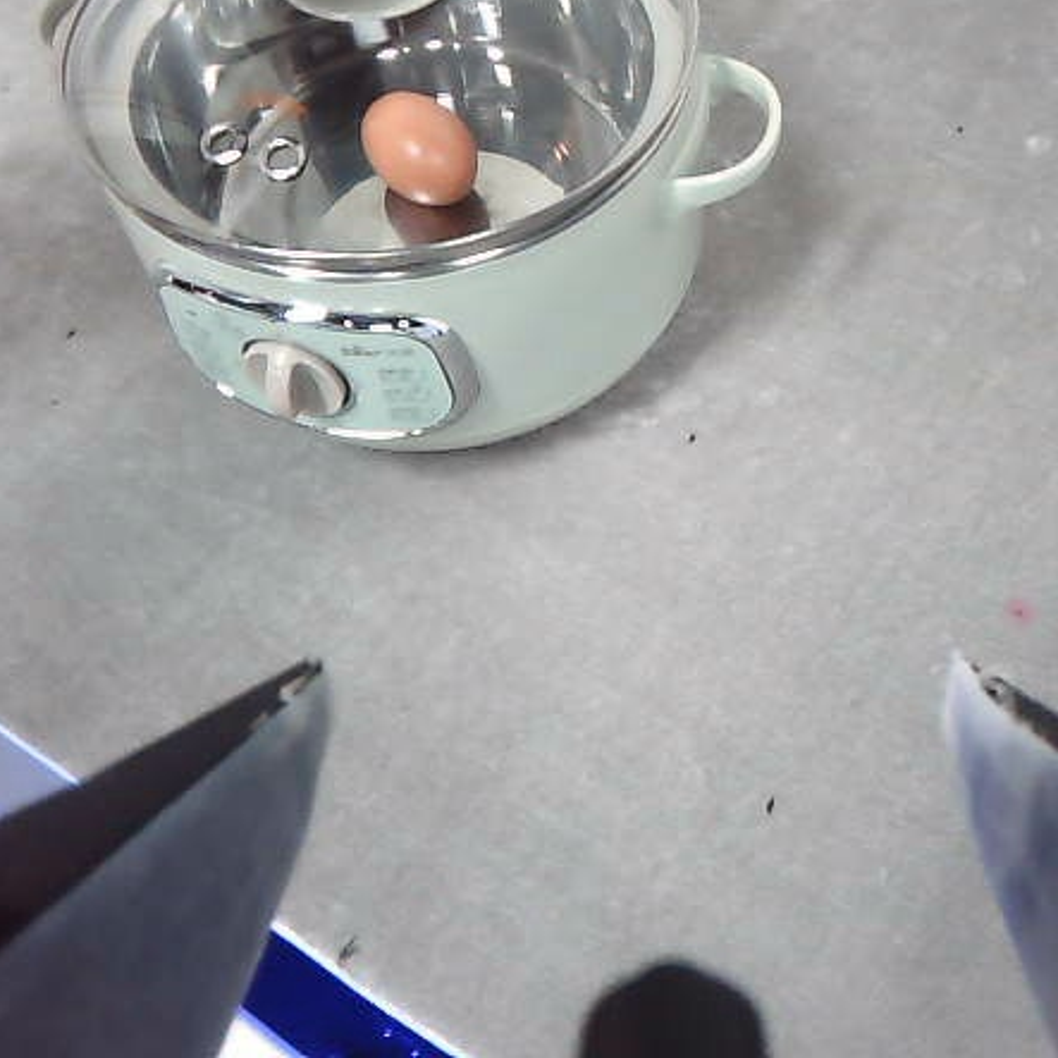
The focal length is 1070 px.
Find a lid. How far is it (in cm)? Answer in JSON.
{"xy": [571, 56], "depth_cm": 48.1}
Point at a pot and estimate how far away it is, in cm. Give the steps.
Position in the image: (571, 271)
Edges: (101, 182), (753, 182)
Size in the image = 753 - 101 = 652 px
True size ~ 23.3 cm
Depth = focal length * true size / size in the image = 1070 * 23.3 / 652 = 38.2 cm
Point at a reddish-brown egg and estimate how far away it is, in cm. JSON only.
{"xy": [421, 146], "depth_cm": 44.7}
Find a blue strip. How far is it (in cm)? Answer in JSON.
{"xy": [20, 748], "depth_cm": 42.0}
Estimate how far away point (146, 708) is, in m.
0.427
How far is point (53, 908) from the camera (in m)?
0.076
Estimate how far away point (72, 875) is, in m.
0.079
